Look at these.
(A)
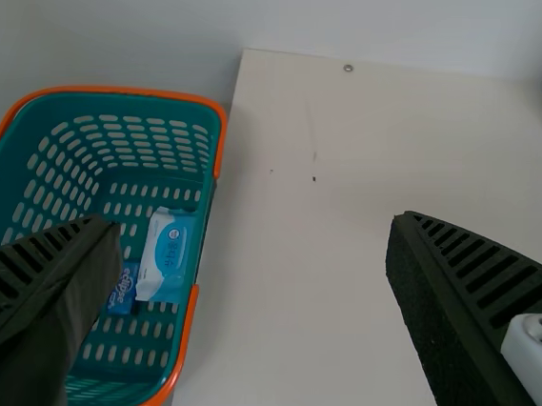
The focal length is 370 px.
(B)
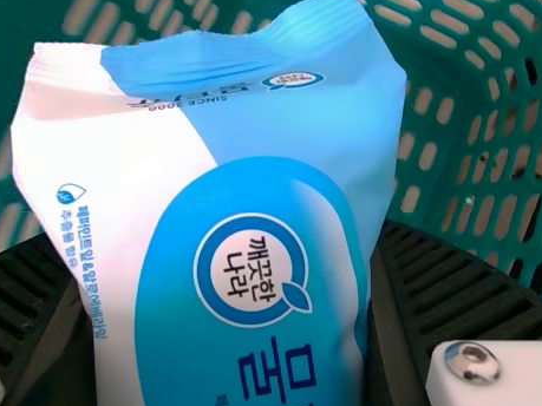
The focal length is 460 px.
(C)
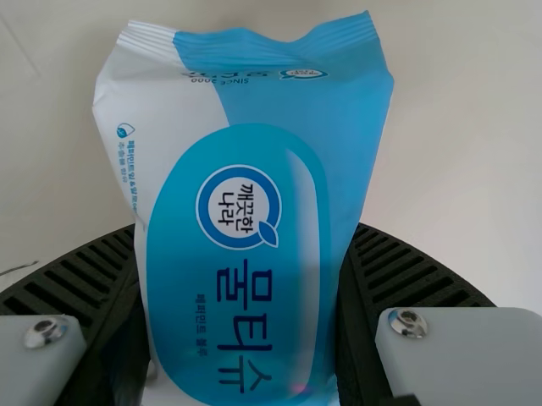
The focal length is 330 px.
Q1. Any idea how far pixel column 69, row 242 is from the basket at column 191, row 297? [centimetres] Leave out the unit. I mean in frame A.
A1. 28.1

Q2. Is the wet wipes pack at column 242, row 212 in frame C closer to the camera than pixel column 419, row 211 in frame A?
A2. yes

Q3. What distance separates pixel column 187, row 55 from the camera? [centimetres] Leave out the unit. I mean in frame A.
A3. 60.7

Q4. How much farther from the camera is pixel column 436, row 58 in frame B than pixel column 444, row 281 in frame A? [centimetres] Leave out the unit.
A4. 24.1

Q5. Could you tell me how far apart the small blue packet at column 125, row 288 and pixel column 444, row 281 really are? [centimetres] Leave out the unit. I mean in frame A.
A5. 53.6

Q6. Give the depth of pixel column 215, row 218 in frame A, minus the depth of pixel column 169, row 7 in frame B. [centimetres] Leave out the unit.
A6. 20.9

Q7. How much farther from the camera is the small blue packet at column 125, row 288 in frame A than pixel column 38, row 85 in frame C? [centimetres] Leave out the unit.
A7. 41.1

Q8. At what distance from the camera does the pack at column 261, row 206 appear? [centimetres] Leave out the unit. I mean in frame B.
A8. 8.4

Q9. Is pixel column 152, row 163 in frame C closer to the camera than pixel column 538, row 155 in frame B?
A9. yes

